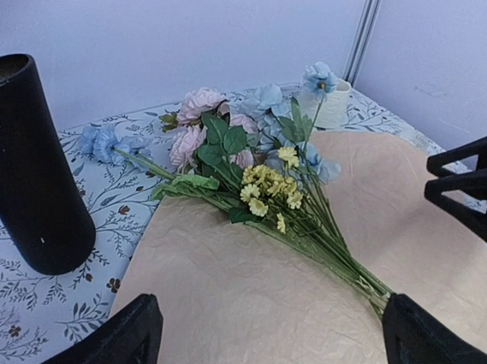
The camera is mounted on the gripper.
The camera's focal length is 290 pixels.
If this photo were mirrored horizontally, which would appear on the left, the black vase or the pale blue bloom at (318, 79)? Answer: the pale blue bloom
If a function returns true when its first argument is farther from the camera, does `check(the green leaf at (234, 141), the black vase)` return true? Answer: yes
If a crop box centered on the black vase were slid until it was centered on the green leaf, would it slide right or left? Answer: right
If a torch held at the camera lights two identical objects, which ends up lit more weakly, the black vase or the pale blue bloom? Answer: the pale blue bloom
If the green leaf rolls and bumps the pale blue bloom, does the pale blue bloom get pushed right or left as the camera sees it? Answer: right
